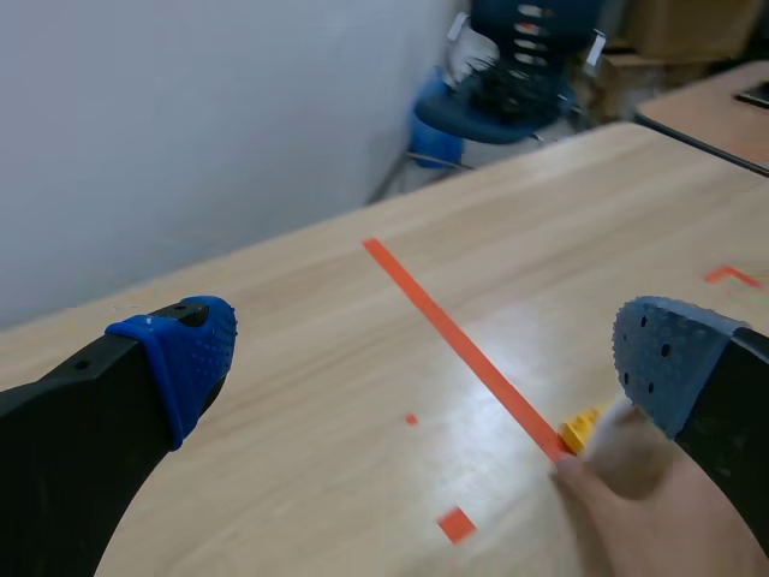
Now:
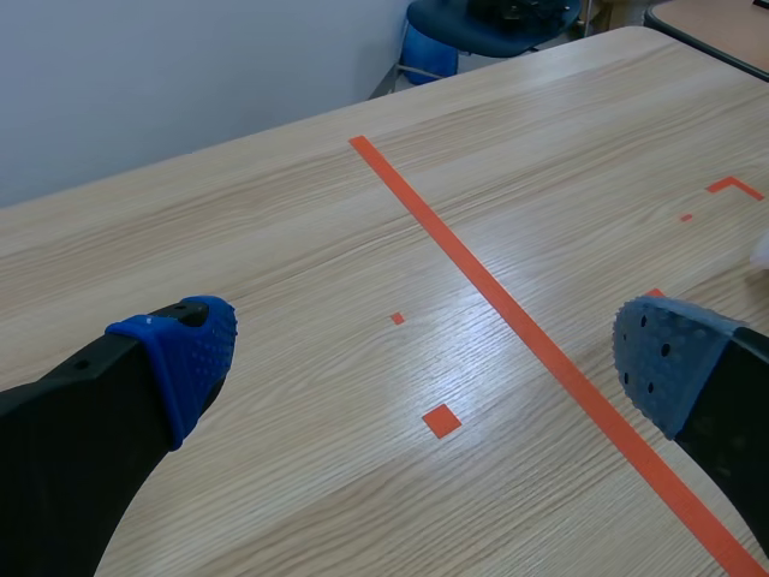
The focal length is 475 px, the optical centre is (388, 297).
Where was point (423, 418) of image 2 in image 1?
[438, 523]
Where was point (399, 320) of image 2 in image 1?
[412, 421]
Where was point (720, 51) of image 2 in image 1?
[706, 144]
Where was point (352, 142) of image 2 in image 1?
[365, 244]
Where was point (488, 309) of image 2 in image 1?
[499, 409]
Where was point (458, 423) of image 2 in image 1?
[473, 527]
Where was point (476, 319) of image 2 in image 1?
[488, 419]
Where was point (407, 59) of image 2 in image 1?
[416, 146]
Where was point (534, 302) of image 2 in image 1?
[543, 399]
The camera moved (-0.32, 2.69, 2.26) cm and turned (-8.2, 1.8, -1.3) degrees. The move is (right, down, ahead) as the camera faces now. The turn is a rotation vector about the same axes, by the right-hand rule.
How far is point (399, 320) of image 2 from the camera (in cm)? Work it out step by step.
Match in image 1: (412, 421)
Lens distortion: small
Without the rotation = (412, 421) rotated by (8.2, -1.8, 1.3) degrees = (395, 351)
Shift in y = 351 − 320 = 31 px
Pixels from centre = 351 − 297 = 54 px
Depth = (focal length × move down − pixels from centre × move ahead) / shift = (475 × 2.69 − 54 × 2.26) / 31 = (1277.75 − 122.04) / 31 = 1155.71 / 31 = 37.3 cm
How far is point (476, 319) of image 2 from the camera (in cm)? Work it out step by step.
Match in image 1: (488, 419)
Lens distortion: small
Without the rotation = (488, 419) rotated by (8.2, -1.8, 1.3) degrees = (468, 350)
Shift in y = 350 − 319 = 31 px
Pixels from centre = 350 − 297 = 53 px
Depth = (focal length × move down − pixels from centre × move ahead) / shift = (475 × 2.69 − 53 × 2.26) / 31 = (1277.75 − 119.78) / 31 = 1157.97 / 31 = 37.4 cm
